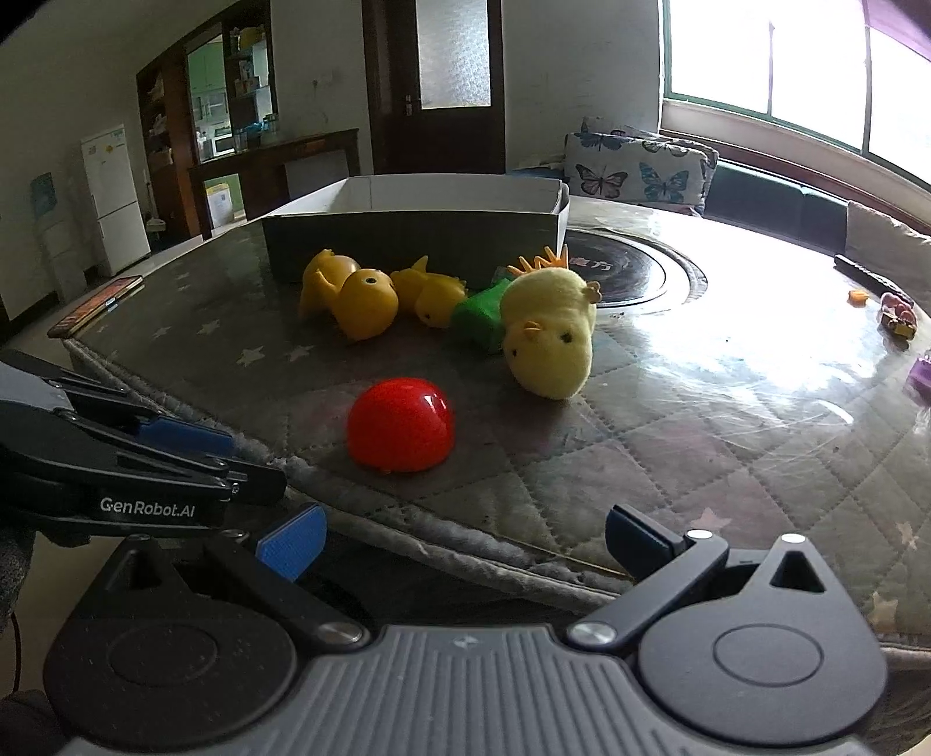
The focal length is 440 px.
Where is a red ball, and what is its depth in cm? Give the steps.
Pixel: (399, 426)
Opposite edges: (346, 426), (453, 424)
Size in pixels = √((453 - 346)² + (426 - 424)²) = 107 px
Real size ≈ 5.2 cm
Distance from the camera = focal length × real size / size in pixels = 440 × 5.2 / 107 = 21.4 cm
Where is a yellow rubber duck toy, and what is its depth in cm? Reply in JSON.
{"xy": [363, 305], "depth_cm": 27.8}
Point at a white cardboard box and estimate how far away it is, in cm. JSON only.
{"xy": [473, 224], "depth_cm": 32.6}
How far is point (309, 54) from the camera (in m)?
2.022
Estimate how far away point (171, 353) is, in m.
0.314
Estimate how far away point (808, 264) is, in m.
0.475
